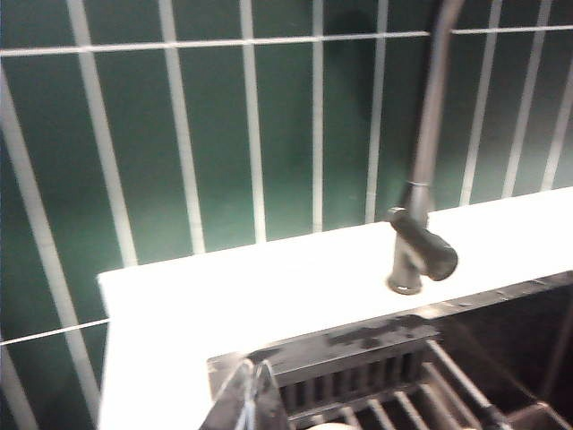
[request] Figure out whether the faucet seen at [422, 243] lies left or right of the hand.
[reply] Going by the photo, right.
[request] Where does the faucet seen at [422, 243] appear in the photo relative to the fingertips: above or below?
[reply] In the photo, the faucet seen at [422, 243] is above the fingertips.
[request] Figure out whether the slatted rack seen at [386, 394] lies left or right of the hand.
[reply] Going by the photo, right.
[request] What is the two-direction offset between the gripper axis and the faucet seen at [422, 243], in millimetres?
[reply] The sideways and vertical offset from the gripper's axis to the faucet seen at [422, 243] is 137 mm right and 146 mm down.
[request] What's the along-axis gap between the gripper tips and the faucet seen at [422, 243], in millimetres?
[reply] Looks like 286 mm.
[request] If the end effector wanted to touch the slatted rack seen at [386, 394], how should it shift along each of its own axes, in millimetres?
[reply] Using the gripper's own axes, the move from the fingertips to the slatted rack seen at [386, 394] is 108 mm right, 309 mm down and 233 mm forward.
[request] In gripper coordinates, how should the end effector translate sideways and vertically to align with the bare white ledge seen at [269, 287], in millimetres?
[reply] The gripper should go 27 mm left and 256 mm down.
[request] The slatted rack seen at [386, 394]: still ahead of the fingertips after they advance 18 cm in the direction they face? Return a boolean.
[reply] true
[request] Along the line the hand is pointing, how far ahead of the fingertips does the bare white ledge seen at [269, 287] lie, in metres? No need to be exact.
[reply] Estimated 0.35 m.
